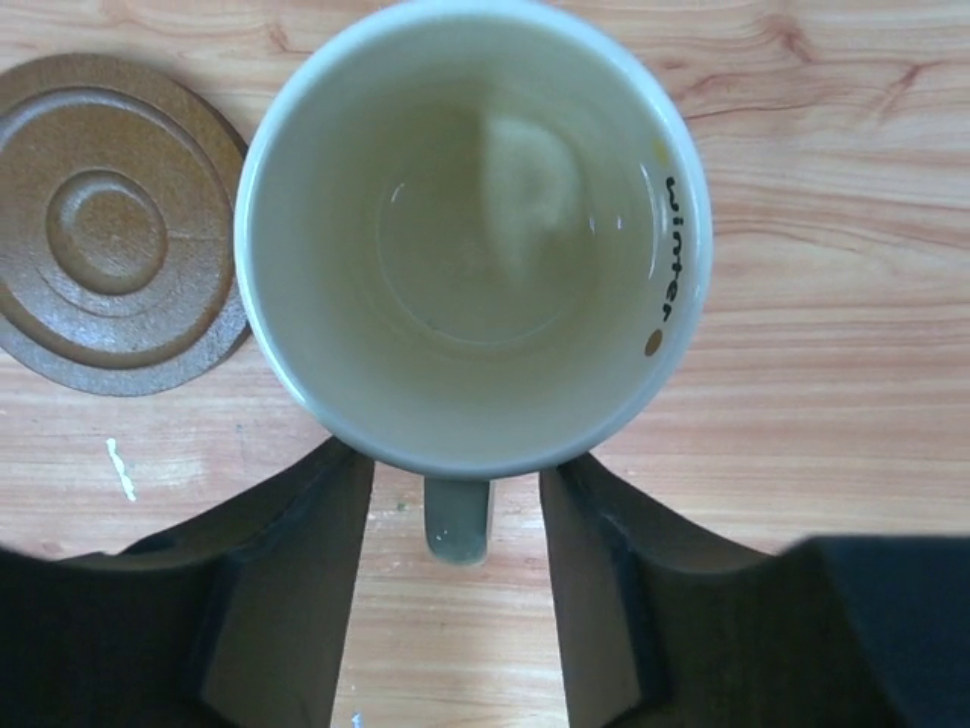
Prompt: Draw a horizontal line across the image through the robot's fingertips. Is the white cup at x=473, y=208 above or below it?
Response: In the image, the white cup at x=473, y=208 is above the robot's fingertips.

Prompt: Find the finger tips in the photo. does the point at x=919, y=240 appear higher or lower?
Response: The point at x=919, y=240 is higher in the photo.

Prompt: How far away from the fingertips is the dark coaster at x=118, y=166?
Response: About 14.3 cm.

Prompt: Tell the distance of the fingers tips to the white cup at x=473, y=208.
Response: The gap is 6.1 cm.

